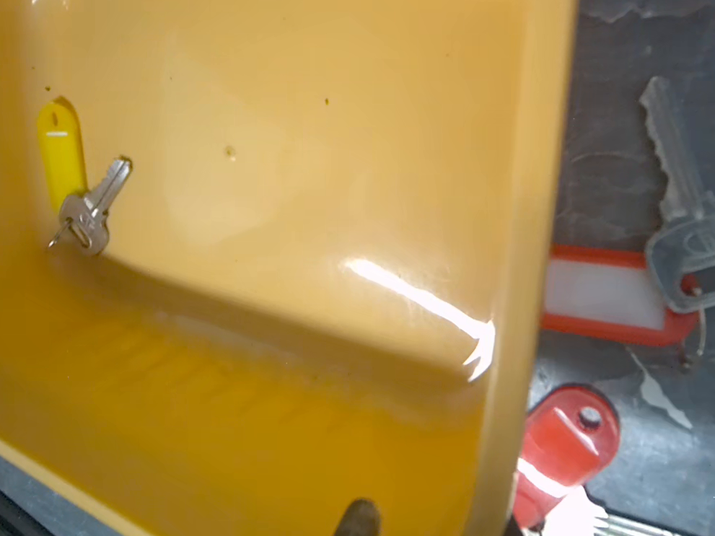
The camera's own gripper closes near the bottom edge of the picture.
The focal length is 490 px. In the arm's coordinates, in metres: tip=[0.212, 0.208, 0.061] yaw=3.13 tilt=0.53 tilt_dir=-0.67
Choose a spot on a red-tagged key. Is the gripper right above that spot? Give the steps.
Red-tagged key: pixel (573, 424)
Where the gripper would land: (509, 388)
Error right in the picture ≈ 0.019 m
Error up in the picture ≈ -0.006 m
Picture right, in the arm's axes = (cos(yaw), sin(yaw)) = (cos(3.13), sin(3.13)) = (-1.000, 0.012)
Picture up, in the arm's axes = (-sin(yaw), cos(yaw)) = (-0.012, -1.000)
Move = error right × picture right + error up × picture up = 0.019 × (-1.000, 0.012) + (-0.006) × (-0.012, -1.000) = (-0.019, 0.006) m
Target = tip + move = (0.212, 0.208) + (-0.019, 0.006) = (0.193, 0.214) m
Length of the move = √((-0.019)² + 0.006²) = 0.01992 m
Lined up (within 0.02 m)? 0.01992 < 0.02, so yes
